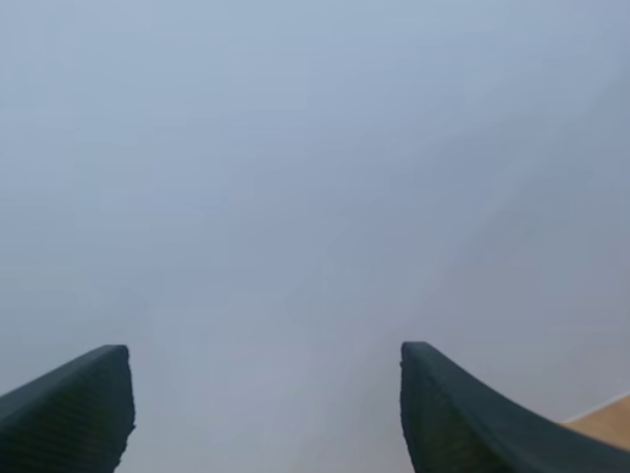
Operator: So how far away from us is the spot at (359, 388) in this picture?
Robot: About 42.2cm
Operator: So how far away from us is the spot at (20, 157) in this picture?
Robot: About 27.7cm
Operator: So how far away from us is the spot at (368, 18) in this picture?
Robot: About 30.3cm
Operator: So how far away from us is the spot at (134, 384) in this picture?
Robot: About 35.6cm
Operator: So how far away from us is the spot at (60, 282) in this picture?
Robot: About 31.1cm
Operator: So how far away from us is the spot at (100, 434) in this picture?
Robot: About 10.0cm
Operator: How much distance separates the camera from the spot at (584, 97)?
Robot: About 37.2cm
